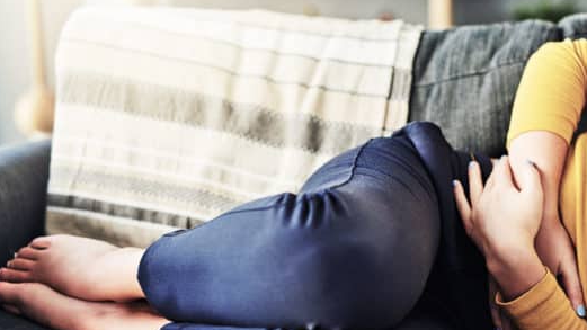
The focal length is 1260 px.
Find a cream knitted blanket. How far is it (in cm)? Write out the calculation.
Pixel: (211, 109)
Edge pixels: (52, 153), (414, 55)
Apparent size = √((414 - 52)² + (153 - 55)²) = 375 px
Real size ≈ 57.0 cm
Depth = focal length × real size / apparent size = 1260 × 57.0 / 375 = 191.5 cm
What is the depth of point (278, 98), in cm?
192.8
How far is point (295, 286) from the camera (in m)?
1.36
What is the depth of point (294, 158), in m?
1.90
